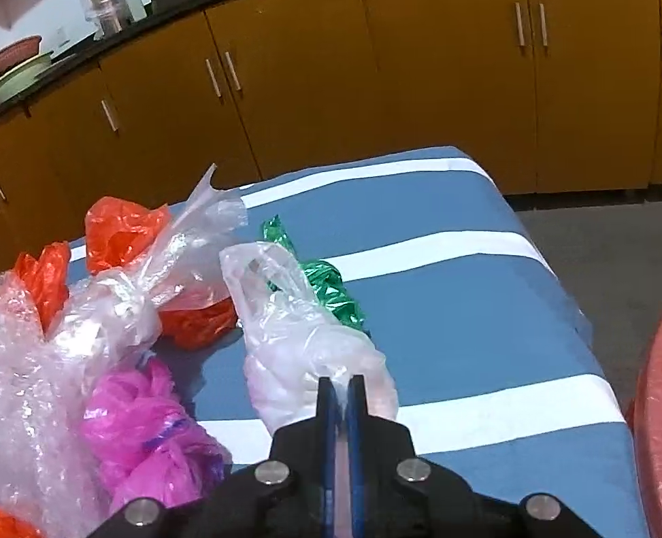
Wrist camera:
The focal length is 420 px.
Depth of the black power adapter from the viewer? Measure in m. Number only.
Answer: Not found.
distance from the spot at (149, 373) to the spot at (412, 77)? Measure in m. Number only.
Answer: 0.922
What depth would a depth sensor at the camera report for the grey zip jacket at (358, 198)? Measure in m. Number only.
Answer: Not in view.
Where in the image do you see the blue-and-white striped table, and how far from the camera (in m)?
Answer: (452, 265), 0.266 m
